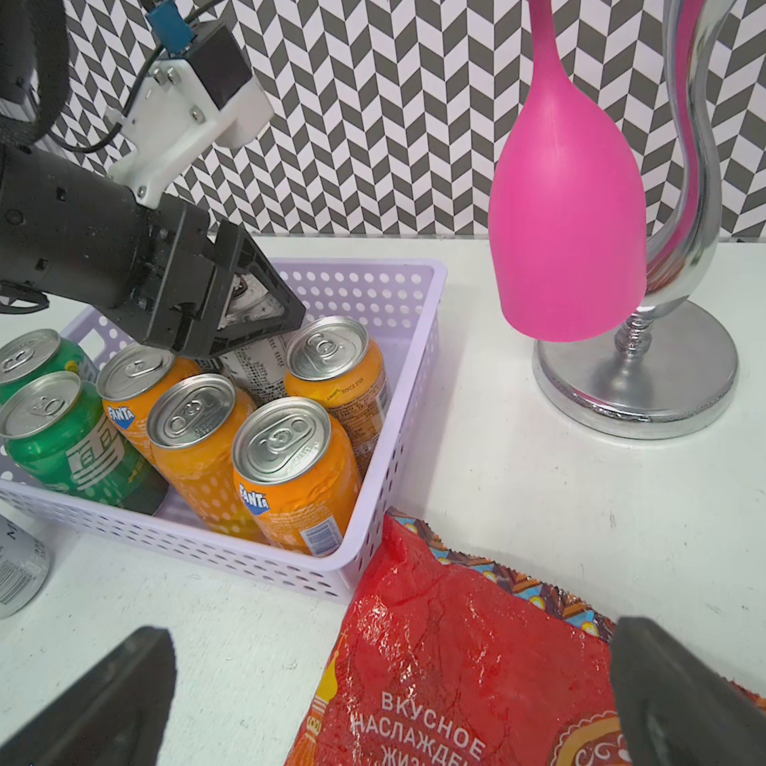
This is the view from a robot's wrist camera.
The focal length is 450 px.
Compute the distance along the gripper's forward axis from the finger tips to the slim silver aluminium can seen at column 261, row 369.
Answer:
Around 8.3 in
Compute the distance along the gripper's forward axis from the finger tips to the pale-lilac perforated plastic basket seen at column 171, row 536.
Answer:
Around 5.6 in
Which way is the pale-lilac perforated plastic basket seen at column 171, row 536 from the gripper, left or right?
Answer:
Left
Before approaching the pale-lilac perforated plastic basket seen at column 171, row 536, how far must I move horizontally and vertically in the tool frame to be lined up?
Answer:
4.6 in to the left, 4.6 in down
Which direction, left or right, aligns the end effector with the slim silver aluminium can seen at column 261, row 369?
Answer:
Left
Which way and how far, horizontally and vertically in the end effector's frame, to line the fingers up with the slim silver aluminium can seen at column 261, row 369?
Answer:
2.7 in to the left, 1.8 in down
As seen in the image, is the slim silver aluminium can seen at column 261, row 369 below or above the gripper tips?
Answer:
Above
